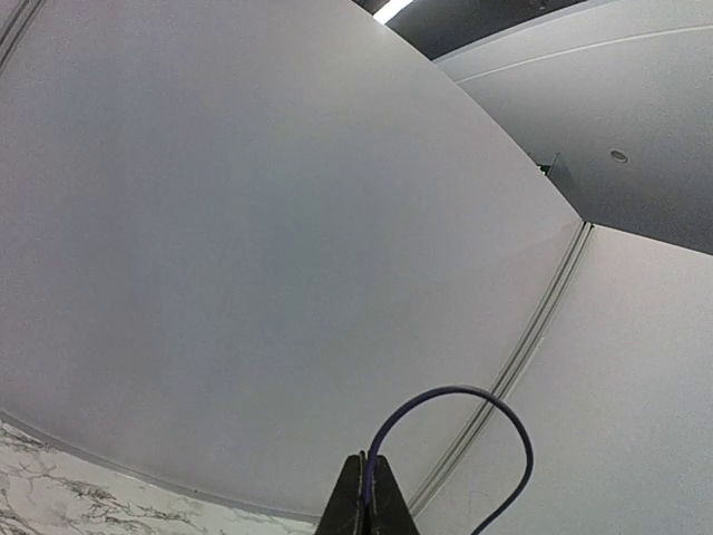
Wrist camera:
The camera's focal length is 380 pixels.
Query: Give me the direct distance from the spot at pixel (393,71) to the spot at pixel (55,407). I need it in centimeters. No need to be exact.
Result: 85 cm or so.
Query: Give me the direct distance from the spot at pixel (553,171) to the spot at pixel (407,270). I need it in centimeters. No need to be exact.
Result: 258 cm or so.
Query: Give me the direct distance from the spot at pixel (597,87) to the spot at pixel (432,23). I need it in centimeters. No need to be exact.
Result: 153 cm or so.
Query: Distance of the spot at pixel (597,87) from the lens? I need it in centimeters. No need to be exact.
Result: Approximately 157 cm.
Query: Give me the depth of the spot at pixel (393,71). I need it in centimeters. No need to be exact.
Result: The depth is 58 cm.
